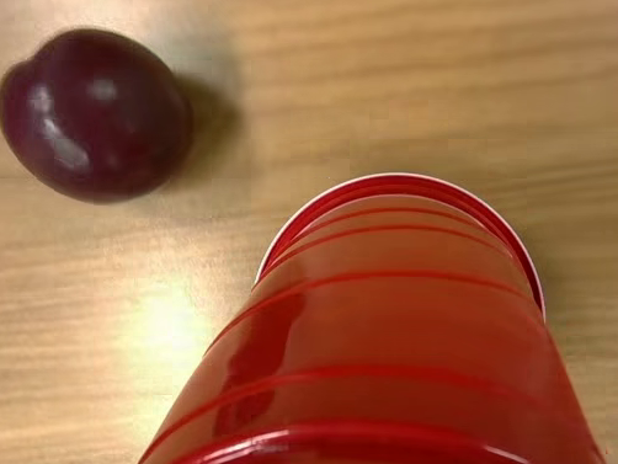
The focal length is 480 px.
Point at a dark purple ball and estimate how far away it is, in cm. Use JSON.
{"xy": [92, 112], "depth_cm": 13.5}
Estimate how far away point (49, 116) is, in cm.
13.3
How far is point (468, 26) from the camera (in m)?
0.162
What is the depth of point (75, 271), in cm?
18.8
